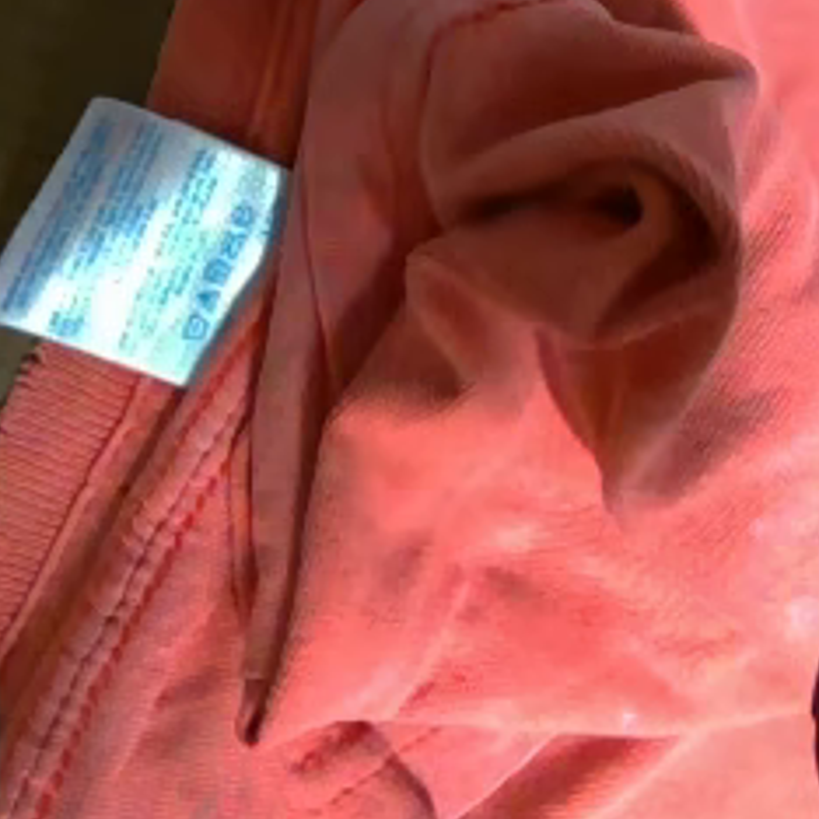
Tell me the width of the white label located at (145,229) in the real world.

1.1 inches.

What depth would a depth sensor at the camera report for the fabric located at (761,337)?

5.4 inches.

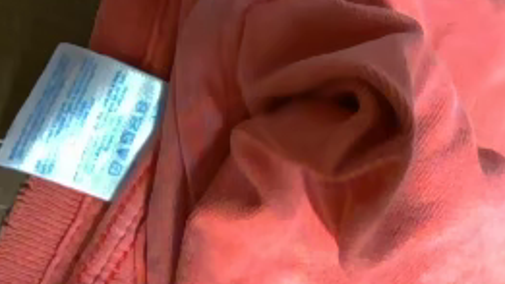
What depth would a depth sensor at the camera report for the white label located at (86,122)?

5.7 inches.

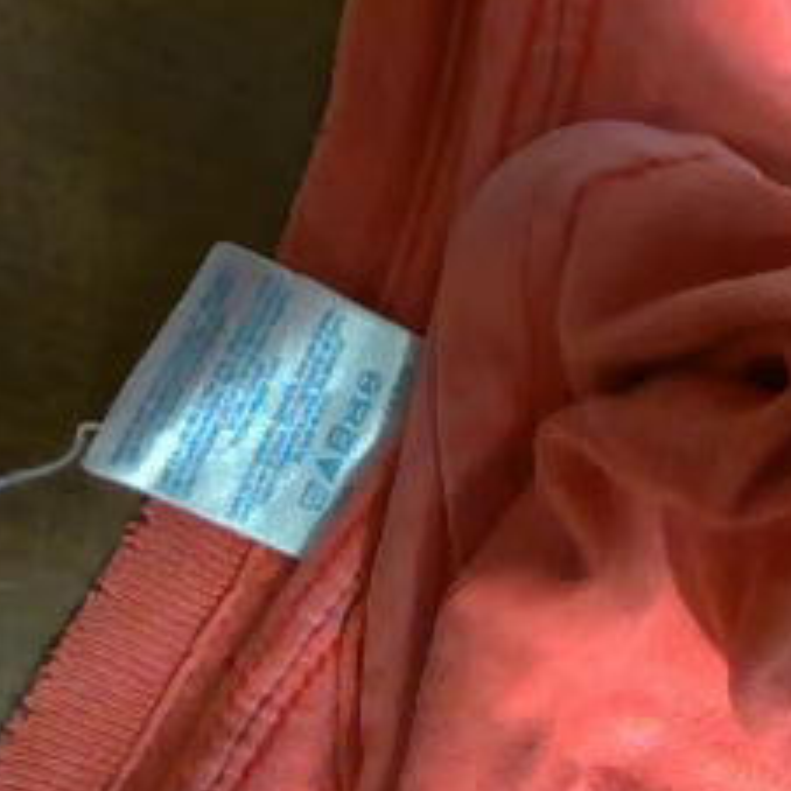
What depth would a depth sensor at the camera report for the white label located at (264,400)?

5.4 inches.

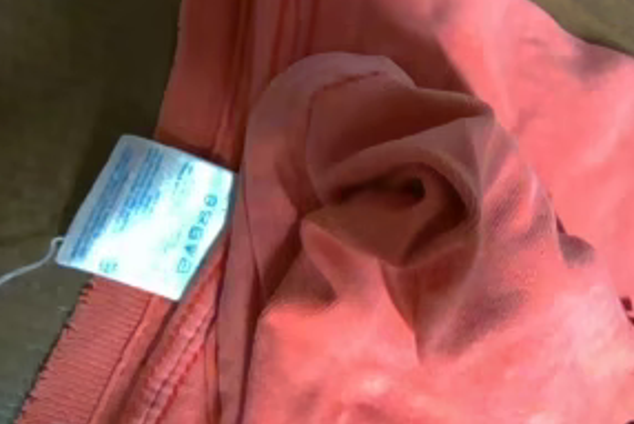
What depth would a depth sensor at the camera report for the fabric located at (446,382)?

6.2 inches.

